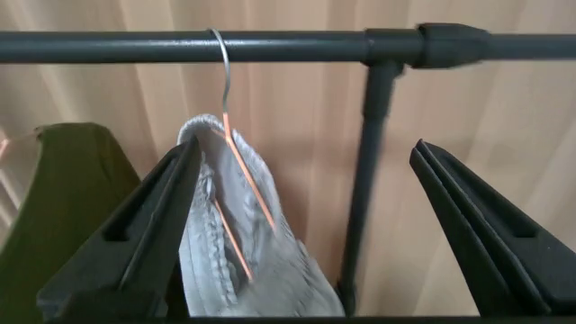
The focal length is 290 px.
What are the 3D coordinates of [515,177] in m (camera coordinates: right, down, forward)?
(0.550, 0.040, 0.701)

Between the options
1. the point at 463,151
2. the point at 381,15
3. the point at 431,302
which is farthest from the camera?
the point at 431,302

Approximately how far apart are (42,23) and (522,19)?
2.340 ft

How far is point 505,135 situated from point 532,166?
13.9 centimetres

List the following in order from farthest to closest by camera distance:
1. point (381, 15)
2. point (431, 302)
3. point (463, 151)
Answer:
point (431, 302)
point (463, 151)
point (381, 15)

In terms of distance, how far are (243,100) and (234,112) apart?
2.7 cm

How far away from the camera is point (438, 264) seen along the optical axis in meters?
0.879

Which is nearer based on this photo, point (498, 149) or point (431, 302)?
point (498, 149)

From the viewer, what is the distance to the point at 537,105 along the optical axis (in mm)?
599

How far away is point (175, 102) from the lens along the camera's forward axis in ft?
1.491

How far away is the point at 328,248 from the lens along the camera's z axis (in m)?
0.761

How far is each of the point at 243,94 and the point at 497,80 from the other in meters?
0.470

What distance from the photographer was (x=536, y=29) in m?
0.496

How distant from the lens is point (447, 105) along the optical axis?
0.555m

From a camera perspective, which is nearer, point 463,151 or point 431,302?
point 463,151

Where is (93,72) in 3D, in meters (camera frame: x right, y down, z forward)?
(-0.273, -0.126, 0.412)

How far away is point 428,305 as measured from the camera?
994 millimetres

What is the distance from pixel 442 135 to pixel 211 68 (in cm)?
46.5

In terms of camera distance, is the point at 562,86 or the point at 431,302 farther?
the point at 431,302

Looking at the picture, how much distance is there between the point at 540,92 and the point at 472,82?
6.77 inches

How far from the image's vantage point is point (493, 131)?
0.616 m

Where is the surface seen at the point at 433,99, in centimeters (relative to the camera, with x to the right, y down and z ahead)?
(27.1, -11.4, 53.9)

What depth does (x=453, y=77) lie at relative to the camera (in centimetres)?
52.1
